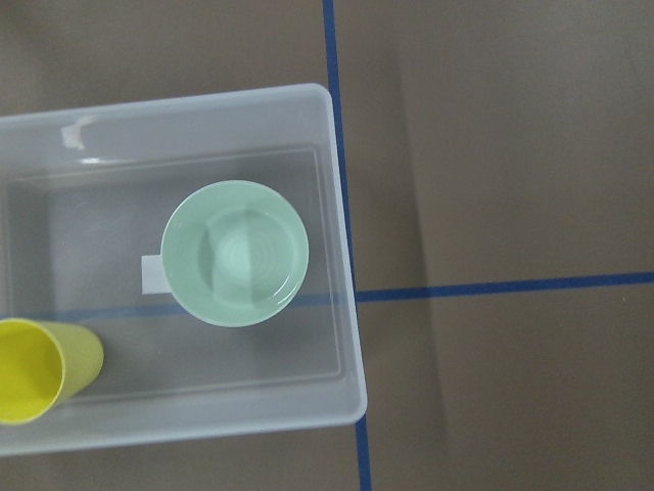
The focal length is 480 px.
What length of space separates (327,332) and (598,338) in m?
0.240

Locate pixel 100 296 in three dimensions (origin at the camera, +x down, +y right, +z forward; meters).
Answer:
(0.043, -0.205, 0.429)

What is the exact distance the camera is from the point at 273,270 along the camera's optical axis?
429 mm

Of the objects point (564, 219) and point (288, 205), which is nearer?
point (288, 205)

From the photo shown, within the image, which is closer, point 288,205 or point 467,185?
point 288,205

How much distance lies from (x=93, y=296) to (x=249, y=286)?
142mm

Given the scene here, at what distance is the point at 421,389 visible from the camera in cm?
41.8

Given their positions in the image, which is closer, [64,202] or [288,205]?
[288,205]

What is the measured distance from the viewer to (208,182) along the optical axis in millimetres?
439

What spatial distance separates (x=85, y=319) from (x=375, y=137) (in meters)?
0.311

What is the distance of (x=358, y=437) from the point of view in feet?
1.361

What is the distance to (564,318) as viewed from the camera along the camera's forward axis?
423 mm

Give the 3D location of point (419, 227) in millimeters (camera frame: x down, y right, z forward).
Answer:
(-19, 84, 432)

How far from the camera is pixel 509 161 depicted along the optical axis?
1.435 ft

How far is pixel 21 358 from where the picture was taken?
0.394m

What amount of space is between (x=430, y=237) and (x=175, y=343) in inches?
9.77

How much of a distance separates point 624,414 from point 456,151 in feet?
0.903

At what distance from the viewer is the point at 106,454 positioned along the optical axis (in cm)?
41.7

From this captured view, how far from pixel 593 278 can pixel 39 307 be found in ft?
1.640

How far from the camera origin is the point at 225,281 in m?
0.428

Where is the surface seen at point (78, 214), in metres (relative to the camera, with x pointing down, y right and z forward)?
(-0.031, -0.229, 0.436)
